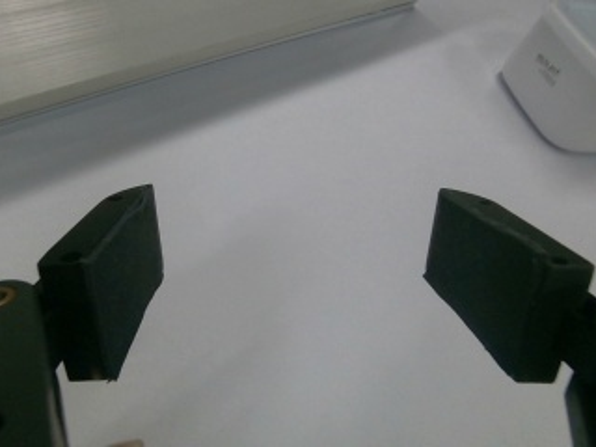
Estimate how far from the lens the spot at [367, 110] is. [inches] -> 11.4 in
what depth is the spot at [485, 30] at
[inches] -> 16.1 in
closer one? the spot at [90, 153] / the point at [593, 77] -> The spot at [90, 153]
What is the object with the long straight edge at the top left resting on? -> It is resting on the pale, flat surface.
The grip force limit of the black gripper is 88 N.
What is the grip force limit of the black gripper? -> 88 N
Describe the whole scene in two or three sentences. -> Two dark gripper jaws are held open above a plain, pale surface. A light, flat-sided object with a straight edge lies across the top left, and part of a white object with small grey lettering shows at the top right. A small bit of something tan just peeks in at the bottom edge.
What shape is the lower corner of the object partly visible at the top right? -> The lower corner is rounded.
